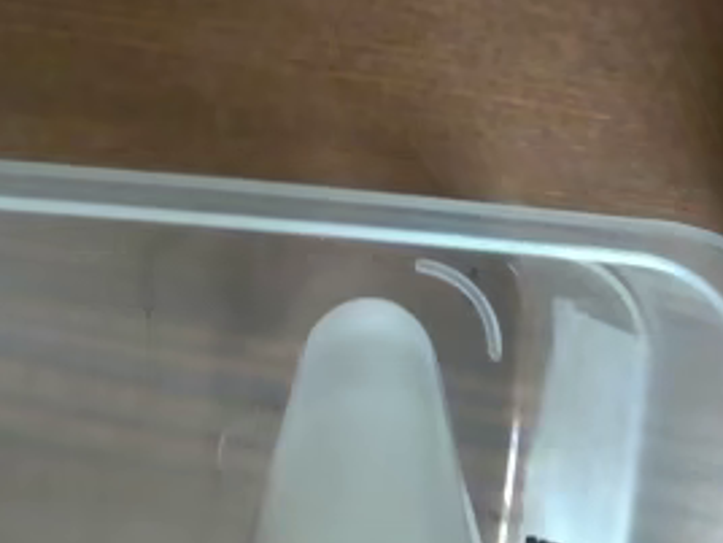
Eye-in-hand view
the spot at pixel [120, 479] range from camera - 0.22 m.
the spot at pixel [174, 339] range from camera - 0.22 m.
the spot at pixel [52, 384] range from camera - 0.22 m.
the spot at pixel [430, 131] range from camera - 0.21 m.
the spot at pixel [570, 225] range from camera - 0.12 m.
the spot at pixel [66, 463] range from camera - 0.22 m.
